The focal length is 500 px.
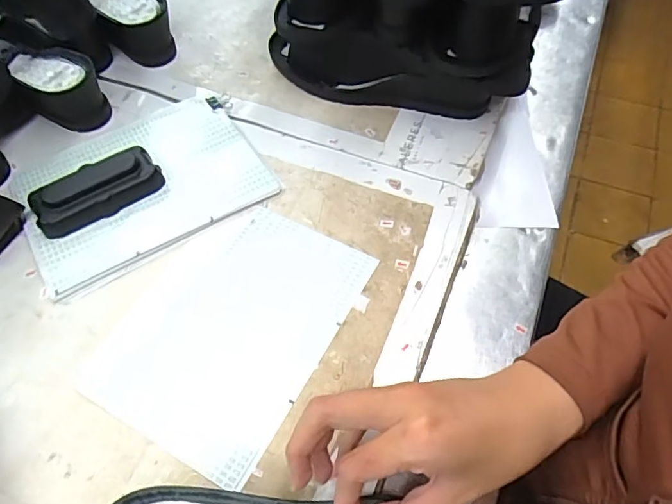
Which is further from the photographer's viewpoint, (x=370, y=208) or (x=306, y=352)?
(x=370, y=208)

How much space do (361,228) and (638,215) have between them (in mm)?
1276

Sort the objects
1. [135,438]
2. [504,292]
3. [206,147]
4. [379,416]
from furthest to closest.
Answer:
[206,147], [504,292], [135,438], [379,416]

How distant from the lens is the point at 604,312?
326 millimetres

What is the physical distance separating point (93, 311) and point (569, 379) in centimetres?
34.8

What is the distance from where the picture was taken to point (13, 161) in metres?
0.492

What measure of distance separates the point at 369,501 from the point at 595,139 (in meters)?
1.539

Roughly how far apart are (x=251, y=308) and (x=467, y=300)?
0.593ft

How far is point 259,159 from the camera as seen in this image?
1.572ft

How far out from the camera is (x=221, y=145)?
1.604ft

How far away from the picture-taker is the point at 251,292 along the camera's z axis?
1.341 feet

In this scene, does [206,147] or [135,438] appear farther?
[206,147]

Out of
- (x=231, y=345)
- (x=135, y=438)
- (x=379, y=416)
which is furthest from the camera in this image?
(x=231, y=345)

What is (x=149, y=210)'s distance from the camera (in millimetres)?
447

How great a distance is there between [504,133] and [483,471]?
0.355 m

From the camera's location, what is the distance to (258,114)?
0.518 m

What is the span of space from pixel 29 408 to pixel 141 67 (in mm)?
378

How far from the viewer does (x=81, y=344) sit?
0.385 meters

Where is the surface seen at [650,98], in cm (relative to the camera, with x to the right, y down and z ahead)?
(102.7, -50.1, 163.5)

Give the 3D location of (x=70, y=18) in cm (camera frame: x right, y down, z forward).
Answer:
(-26.2, -23.0, 49.3)

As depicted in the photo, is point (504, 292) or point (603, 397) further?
point (504, 292)

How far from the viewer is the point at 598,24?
621mm

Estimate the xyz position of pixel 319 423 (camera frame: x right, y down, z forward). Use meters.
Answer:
(-0.009, 0.093, 0.271)
